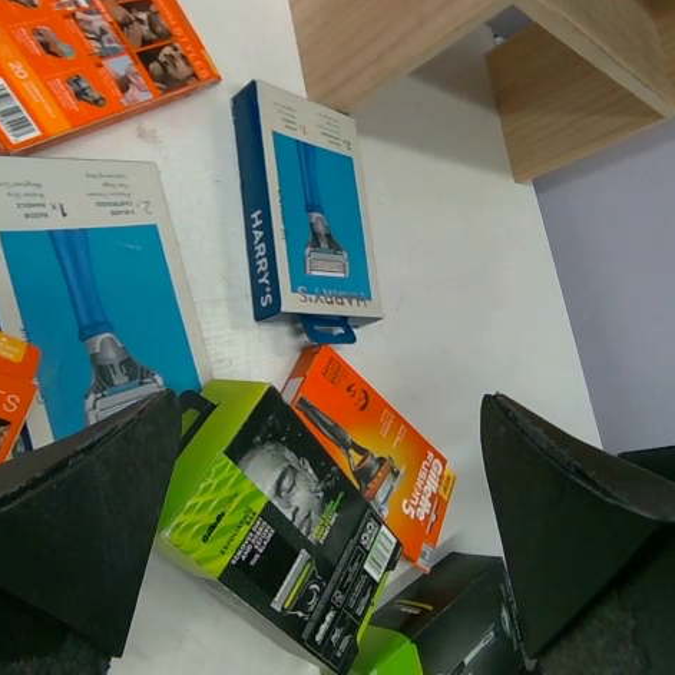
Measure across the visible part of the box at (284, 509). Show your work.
True span: about 9.6 cm
Endpoints: (219, 592), (327, 456)
Span in pixels = sqrt((327 - 219)^2 + (592 - 456)^2) = 174 px
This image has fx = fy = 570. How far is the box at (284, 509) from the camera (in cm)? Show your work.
Depth = focal length * true span / span in pixels = 570 * 9.6 / 174 = 31.4 cm
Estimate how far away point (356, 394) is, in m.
0.454
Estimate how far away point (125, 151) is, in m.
0.381
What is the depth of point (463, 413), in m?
0.597
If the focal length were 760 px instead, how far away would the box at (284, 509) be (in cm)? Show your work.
Depth = focal length * true span / span in pixels = 760 * 9.6 / 174 = 41.9 cm
